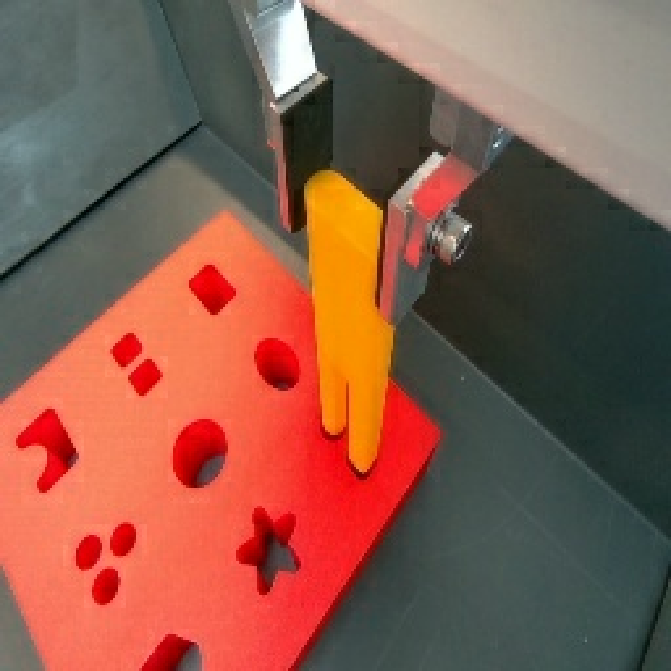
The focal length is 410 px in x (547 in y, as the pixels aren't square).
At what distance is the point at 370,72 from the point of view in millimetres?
298

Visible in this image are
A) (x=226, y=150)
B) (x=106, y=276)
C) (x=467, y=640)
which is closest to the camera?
(x=467, y=640)

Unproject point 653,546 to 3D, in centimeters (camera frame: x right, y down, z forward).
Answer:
(23.4, 11.4, 29.1)

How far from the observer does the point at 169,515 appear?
0.829 ft

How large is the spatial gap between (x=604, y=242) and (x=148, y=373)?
31.6cm

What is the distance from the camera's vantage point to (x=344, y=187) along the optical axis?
0.481 ft

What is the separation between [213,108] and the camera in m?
0.464

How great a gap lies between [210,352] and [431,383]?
7.11 inches

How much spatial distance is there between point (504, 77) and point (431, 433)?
0.745ft

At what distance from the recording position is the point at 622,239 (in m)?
0.242

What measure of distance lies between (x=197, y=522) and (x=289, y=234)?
0.237 meters

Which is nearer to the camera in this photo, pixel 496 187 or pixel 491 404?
pixel 496 187

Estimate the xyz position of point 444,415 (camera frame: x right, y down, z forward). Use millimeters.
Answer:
(95, 49, 335)

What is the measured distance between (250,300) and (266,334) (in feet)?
0.092

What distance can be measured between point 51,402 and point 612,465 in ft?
1.340

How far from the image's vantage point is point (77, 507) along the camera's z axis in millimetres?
255

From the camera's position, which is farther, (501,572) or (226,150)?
(226,150)

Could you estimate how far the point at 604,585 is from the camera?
0.920 ft

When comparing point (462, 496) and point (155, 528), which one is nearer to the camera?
point (155, 528)

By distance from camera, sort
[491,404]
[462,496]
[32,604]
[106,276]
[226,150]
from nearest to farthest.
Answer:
[32,604] → [462,496] → [491,404] → [106,276] → [226,150]

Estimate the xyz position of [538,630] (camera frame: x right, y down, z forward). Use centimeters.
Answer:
(14.0, 14.8, 26.9)

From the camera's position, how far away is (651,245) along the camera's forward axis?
233mm

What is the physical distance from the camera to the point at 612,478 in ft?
1.001
